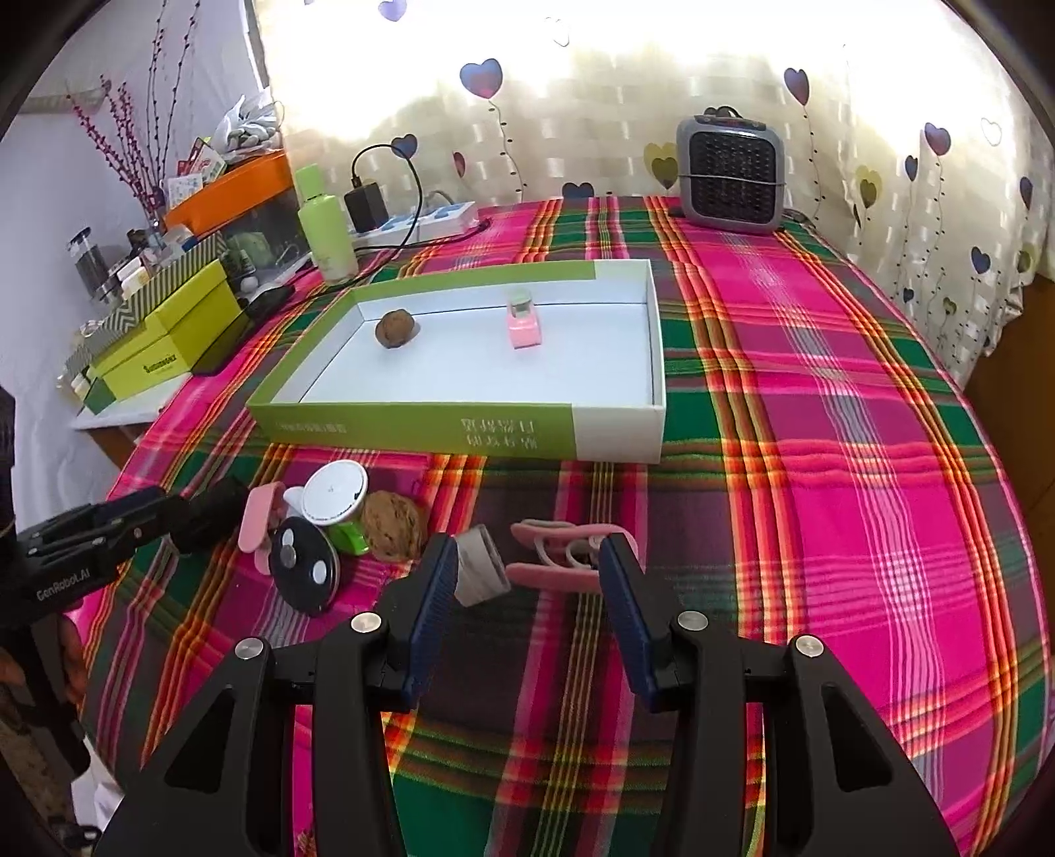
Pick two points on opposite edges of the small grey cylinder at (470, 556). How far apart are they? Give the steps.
Real span ≈ 2.6 cm
Opposite edges: (461, 533), (487, 601)
Span in pixels = √((487 − 461)² + (601 − 533)²) = 73 px
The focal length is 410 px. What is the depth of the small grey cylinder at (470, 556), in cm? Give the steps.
Depth = focal length × real span ÷ span in pixels = 410 × 2.6 ÷ 73 = 14.6 cm
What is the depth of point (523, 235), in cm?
41.7
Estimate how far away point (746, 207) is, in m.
0.327
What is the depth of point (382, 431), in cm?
19.9
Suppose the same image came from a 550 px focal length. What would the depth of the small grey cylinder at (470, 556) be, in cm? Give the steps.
Depth = focal length × real span ÷ span in pixels = 550 × 2.6 ÷ 73 = 19.6 cm
